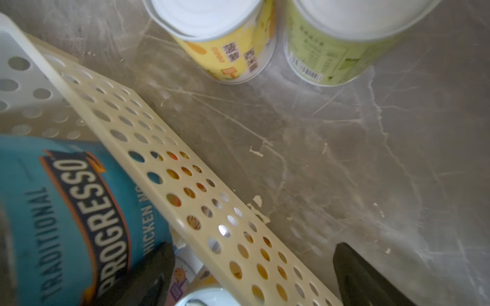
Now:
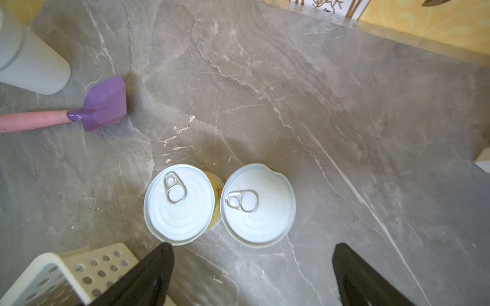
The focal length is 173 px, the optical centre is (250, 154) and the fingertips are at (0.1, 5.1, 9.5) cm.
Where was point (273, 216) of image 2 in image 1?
out of view
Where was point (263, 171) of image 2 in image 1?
out of view
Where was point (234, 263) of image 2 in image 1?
[282, 130]
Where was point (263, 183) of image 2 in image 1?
out of view
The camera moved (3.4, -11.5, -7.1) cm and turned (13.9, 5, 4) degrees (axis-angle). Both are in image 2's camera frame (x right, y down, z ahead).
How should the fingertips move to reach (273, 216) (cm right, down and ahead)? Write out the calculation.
Same point in image 1: out of view, so can't triangulate
Depth by eye ≈ 17.0 cm
Right of the camera ≈ 2.3 cm
Down from the camera ≈ 5.8 cm
Offset = (right, down, depth) - fingertips = (2.3, 5.8, 17.0) - (0.1, 5.1, 9.5) = (2.2, 0.7, 7.5) cm
If I closed now, would that point be between the fingertips? no
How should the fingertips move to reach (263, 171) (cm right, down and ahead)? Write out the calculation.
Same point in image 1: out of view, so can't triangulate
Depth by eye ≈ 17.8 cm
Right of the camera = (x - centre x) × depth / focal length = (263 - 250) × 17.8 / 173 = 1.3 cm
Down from the camera = (y - centre y) × depth / focal length = (171 - 154) × 17.8 / 173 = 1.7 cm
Offset = (right, down, depth) - fingertips = (1.3, 1.7, 17.8) - (0.1, 5.1, 9.5) = (1.2, -3.4, 8.3) cm
If I closed now, would that point be between the fingertips? no
